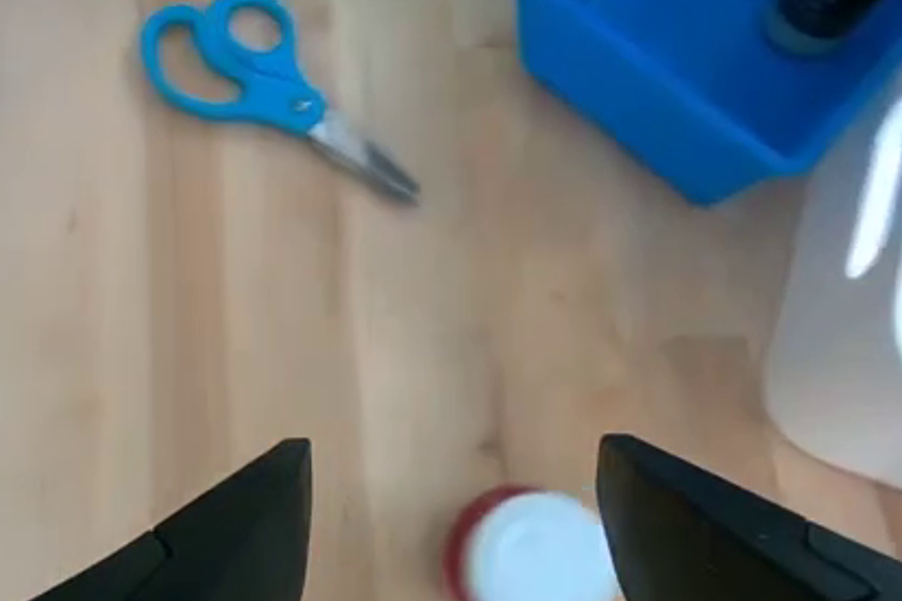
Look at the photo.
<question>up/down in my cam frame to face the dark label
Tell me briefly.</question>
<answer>Needs to go up.</answer>
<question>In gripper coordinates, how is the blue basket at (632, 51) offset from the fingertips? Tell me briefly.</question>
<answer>Move 57mm right, 66mm up and 130mm forward.</answer>
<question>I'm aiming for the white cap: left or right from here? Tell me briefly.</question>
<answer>For the white cap, it's right.</answer>
